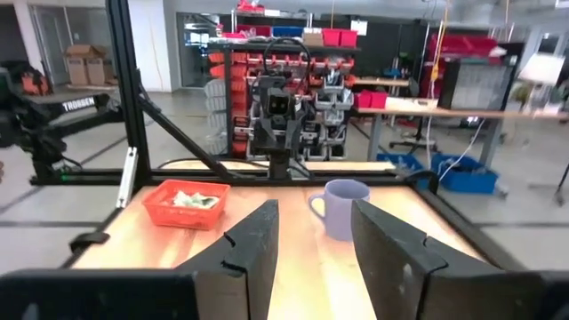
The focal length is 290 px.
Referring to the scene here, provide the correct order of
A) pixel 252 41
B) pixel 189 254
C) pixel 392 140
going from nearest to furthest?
pixel 189 254 → pixel 252 41 → pixel 392 140

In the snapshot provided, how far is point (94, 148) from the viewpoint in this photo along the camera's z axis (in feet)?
10.203

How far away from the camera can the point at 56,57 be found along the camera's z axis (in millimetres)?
5261

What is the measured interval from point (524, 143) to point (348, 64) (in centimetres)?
364.5

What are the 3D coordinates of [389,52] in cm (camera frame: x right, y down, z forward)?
(168.5, -178.5, 465.0)

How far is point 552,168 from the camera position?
329.2 cm

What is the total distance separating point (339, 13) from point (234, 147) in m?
3.178

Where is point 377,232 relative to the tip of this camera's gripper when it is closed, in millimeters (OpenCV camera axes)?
(15, 1, -28)

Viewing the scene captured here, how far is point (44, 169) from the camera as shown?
72.5cm

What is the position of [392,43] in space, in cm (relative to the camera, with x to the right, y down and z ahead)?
(171.7, -191.6, 461.4)

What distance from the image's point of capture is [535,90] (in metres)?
2.361

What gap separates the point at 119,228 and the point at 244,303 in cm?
62.5

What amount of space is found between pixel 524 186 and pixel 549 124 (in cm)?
366.2

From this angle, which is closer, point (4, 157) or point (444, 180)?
point (444, 180)

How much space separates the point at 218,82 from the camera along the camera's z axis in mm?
2637

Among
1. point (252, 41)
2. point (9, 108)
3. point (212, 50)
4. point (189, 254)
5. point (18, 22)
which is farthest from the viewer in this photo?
point (18, 22)

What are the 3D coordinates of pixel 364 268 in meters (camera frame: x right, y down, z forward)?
(0.025, 0.034, 0.091)

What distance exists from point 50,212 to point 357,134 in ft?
11.182

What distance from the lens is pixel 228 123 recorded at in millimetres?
2710

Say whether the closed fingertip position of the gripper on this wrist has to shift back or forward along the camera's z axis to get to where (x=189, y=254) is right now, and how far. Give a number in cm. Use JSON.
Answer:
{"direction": "forward", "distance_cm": 40.5}

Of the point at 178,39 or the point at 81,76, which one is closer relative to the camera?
the point at 178,39

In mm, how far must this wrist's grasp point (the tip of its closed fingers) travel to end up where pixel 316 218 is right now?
545

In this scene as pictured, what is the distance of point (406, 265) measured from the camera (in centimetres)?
6.6

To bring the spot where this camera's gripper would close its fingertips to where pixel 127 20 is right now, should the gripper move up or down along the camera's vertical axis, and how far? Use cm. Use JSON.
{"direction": "up", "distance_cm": 32.9}

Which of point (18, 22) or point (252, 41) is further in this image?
point (18, 22)

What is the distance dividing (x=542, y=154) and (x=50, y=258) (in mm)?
5249

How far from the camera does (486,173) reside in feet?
8.454
